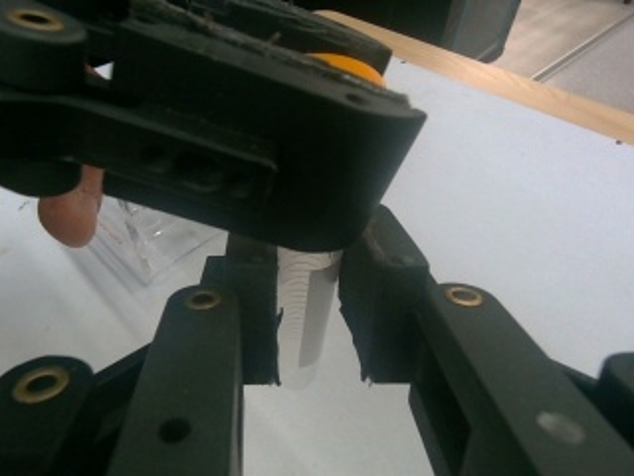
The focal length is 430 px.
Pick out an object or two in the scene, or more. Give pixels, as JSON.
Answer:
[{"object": "clear graduated tube", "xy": [308, 314]}]

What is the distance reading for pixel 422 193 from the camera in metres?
0.30

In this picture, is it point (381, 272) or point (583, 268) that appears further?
point (583, 268)

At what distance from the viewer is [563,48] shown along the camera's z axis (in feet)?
7.33

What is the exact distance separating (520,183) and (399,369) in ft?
0.89

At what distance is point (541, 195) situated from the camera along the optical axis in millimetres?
308

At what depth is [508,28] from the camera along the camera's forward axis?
1.84 m

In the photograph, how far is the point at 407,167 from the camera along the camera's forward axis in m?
0.32

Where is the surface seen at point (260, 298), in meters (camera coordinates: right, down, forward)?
(-0.010, 0.011, 0.076)

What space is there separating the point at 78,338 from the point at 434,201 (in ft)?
0.76

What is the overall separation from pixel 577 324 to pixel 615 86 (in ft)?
7.21

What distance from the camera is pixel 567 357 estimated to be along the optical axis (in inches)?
8.71

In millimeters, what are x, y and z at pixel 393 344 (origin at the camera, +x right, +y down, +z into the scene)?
(14, 19, 80)

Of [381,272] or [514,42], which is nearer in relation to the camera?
[381,272]

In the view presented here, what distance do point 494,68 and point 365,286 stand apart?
48.3 cm

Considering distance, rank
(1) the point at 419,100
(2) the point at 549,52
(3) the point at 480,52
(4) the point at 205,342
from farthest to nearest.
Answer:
(2) the point at 549,52 → (3) the point at 480,52 → (1) the point at 419,100 → (4) the point at 205,342

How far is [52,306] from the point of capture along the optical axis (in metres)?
0.22

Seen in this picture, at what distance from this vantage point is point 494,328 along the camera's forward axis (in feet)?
0.22
